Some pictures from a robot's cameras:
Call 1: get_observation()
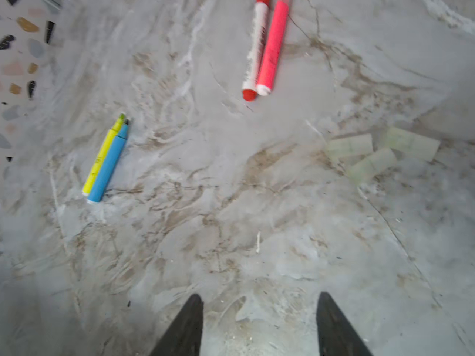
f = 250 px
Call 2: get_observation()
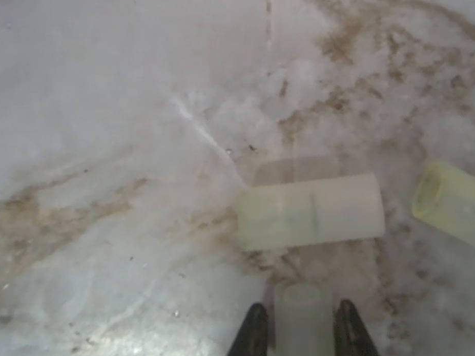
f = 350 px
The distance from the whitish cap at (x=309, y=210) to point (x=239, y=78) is four centimetres.
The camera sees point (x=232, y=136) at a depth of ten centimetres.
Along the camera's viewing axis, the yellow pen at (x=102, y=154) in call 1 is thirty-eight centimetres out.
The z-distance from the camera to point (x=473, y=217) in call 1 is sixteen centimetres.
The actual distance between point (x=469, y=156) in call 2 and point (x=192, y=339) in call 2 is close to nine centimetres.
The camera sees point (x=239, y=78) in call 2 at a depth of ten centimetres.
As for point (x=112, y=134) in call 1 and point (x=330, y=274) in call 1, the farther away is point (x=112, y=134) in call 1.
